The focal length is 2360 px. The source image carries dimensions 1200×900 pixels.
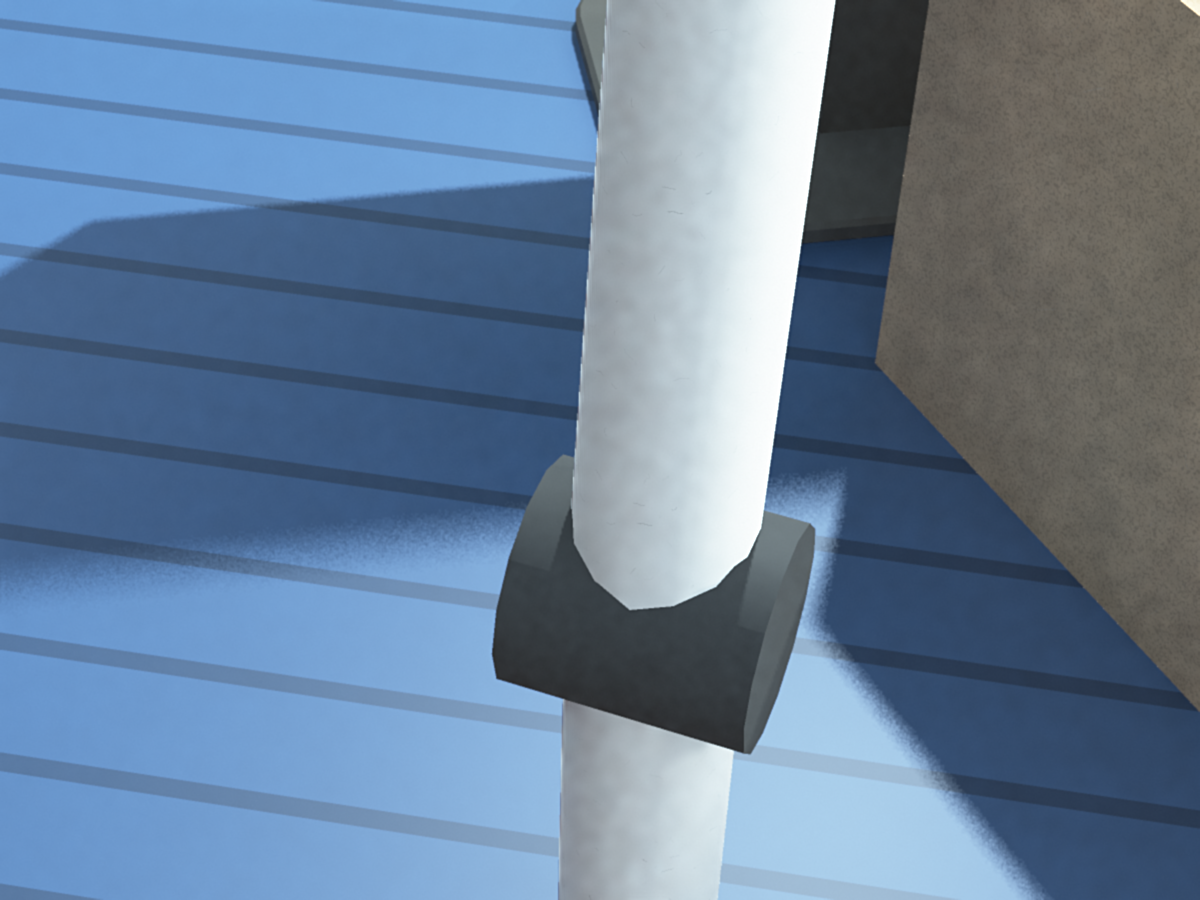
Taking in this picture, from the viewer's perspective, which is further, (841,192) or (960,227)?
(841,192)

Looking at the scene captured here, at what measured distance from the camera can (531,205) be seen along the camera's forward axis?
0.909m

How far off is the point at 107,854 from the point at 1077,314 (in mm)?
335

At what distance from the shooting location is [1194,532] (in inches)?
28.07

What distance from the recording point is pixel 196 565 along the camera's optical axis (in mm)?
776

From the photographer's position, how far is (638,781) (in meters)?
0.532

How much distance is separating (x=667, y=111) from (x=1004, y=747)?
368mm

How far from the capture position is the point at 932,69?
0.752 metres

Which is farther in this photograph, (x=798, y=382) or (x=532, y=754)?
(x=798, y=382)

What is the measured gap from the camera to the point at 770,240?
43.7 centimetres

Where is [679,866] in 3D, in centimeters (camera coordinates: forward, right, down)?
(55.9, 1.9, 9.8)

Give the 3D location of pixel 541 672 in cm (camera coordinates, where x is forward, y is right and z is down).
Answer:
(50.6, -1.3, 4.8)

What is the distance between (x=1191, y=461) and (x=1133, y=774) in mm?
100

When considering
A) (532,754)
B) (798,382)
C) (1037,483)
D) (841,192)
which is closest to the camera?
(532,754)

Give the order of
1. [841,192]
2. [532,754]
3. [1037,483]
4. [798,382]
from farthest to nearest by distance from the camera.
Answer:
[841,192]
[798,382]
[1037,483]
[532,754]

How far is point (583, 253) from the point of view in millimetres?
890

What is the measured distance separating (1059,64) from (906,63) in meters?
0.223

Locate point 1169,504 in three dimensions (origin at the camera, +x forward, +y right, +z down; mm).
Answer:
(719, 173, 17)

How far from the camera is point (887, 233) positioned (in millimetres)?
898

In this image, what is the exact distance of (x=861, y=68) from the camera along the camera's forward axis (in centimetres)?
90.9

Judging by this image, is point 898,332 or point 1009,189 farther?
point 898,332

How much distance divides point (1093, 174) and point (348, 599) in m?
0.271

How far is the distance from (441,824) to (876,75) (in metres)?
0.363
